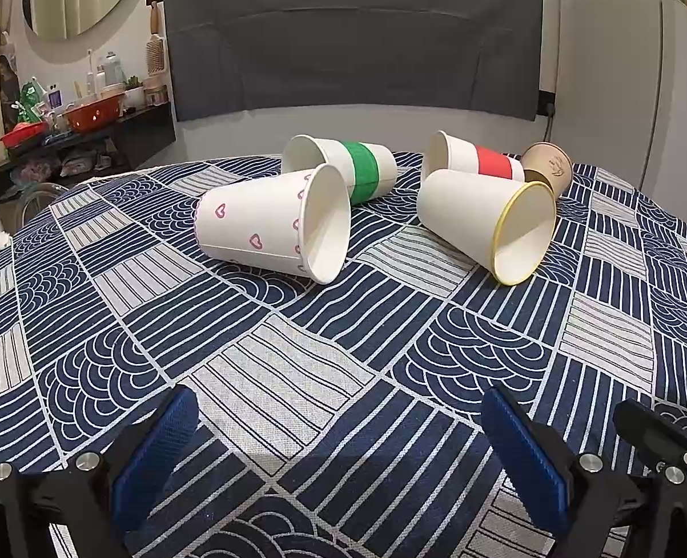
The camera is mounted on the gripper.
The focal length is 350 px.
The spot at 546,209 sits 21.6 cm from the camera.
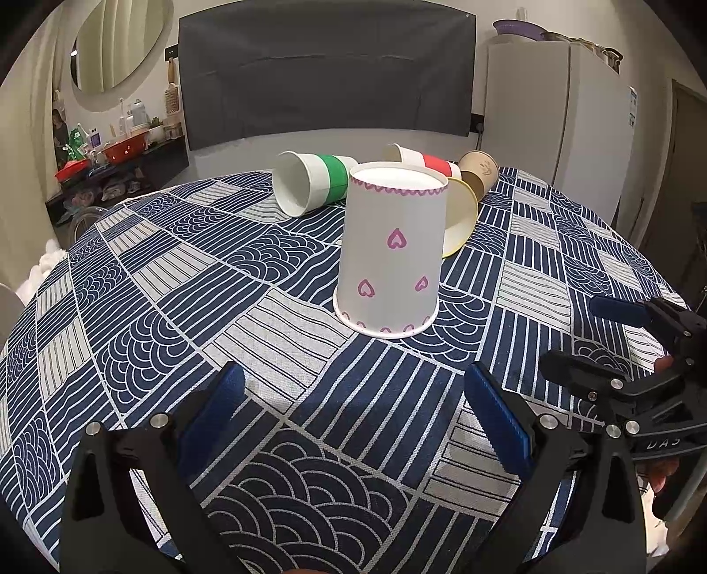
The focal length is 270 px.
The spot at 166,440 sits 5.6 cm from the camera.
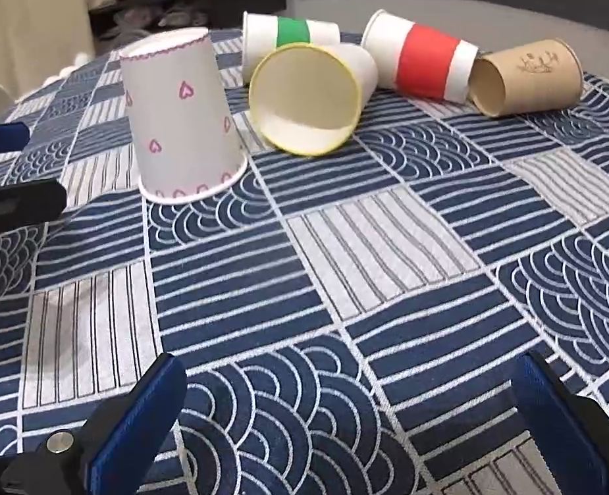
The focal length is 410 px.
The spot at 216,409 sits 13.6 cm from the camera.
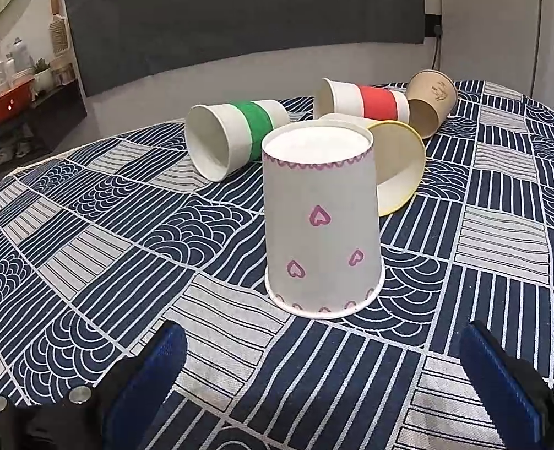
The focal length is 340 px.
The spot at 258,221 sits 26.0 cm from the camera.
